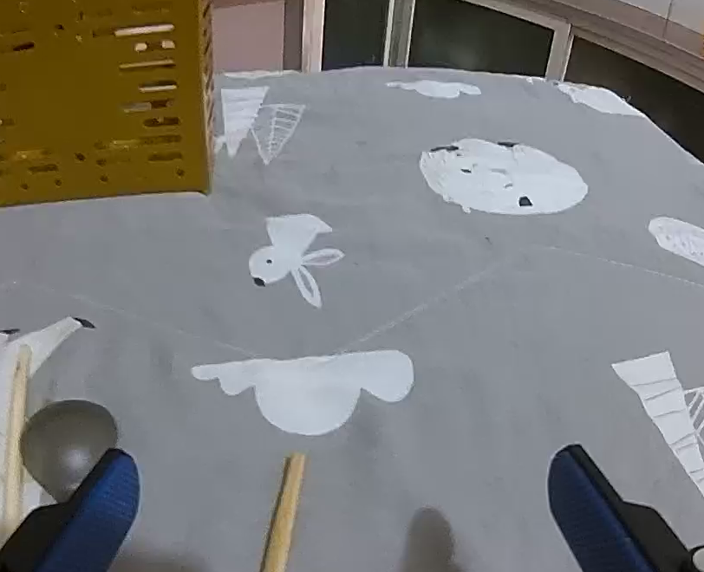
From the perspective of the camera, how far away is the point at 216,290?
0.743ft

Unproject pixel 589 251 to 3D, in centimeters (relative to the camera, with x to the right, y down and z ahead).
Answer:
(13.0, -1.9, 27.3)

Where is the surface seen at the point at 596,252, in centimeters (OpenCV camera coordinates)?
(13.4, -1.9, 27.2)

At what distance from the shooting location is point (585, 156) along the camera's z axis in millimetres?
365

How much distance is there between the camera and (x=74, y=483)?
0.149 meters

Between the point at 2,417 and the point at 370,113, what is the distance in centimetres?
30.7

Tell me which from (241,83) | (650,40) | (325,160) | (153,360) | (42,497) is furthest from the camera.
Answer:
(650,40)

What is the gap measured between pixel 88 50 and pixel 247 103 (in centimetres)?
15.6

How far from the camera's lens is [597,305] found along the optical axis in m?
0.239

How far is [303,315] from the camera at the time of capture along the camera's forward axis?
219 mm

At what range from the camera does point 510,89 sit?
0.447 m

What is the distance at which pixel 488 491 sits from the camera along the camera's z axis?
16.3 centimetres

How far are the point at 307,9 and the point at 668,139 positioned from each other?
1.073m

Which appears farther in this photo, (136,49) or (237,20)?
(237,20)

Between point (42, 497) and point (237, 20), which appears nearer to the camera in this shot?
point (42, 497)

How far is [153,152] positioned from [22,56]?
0.092 m

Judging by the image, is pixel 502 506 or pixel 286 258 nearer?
pixel 502 506

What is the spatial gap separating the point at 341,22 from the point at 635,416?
54.83 inches

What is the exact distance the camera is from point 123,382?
184mm

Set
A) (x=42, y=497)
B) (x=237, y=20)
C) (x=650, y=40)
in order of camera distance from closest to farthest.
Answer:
(x=42, y=497) → (x=650, y=40) → (x=237, y=20)

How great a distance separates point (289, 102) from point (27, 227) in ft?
0.681

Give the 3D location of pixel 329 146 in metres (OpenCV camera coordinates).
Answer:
(-0.014, -0.089, 0.332)

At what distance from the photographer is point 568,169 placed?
1.131ft
